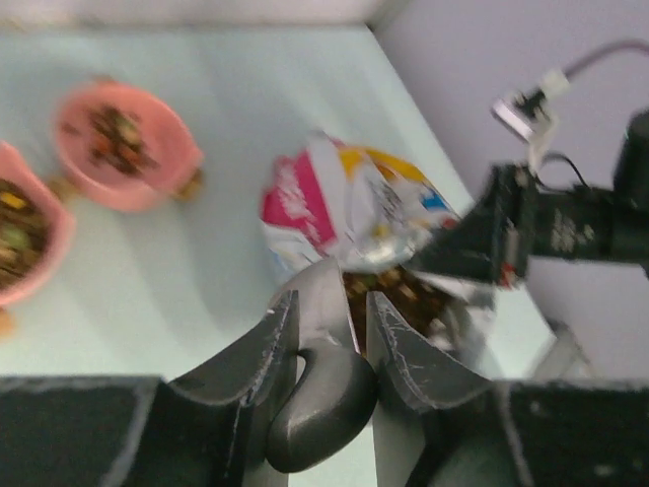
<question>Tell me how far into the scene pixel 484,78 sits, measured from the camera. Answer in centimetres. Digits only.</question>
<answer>79.7</answer>
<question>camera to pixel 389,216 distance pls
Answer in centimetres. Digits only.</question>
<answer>42.8</answer>
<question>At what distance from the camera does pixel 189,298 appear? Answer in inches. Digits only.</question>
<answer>18.4</answer>
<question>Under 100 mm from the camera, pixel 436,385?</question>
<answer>yes</answer>
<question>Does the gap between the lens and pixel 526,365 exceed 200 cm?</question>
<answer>no</answer>
